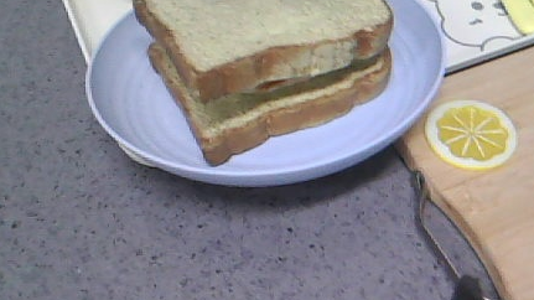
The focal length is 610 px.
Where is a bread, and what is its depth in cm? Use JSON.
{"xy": [262, 17], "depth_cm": 35.8}
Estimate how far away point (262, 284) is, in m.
0.342
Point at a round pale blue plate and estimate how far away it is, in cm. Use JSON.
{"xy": [133, 98], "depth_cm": 39.6}
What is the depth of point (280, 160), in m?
0.365
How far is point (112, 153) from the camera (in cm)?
39.4
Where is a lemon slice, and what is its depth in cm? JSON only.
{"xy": [472, 134], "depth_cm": 38.6}
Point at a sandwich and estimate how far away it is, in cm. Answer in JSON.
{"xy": [269, 67], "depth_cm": 33.6}
